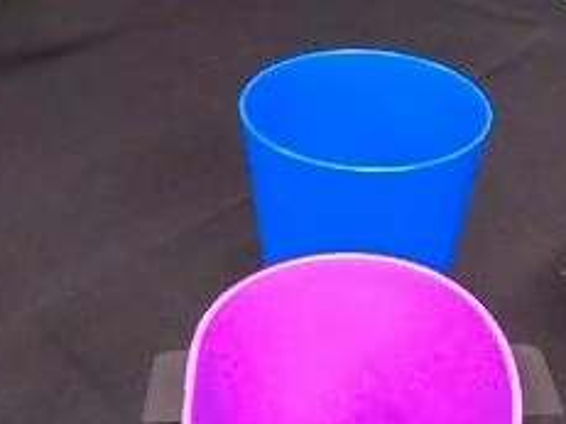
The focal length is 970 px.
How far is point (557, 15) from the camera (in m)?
0.498
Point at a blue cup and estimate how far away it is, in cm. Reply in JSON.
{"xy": [361, 138], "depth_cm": 28.4}
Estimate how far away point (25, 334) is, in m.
0.288
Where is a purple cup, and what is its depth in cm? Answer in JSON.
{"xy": [351, 381], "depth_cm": 18.8}
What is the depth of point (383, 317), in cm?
18.2
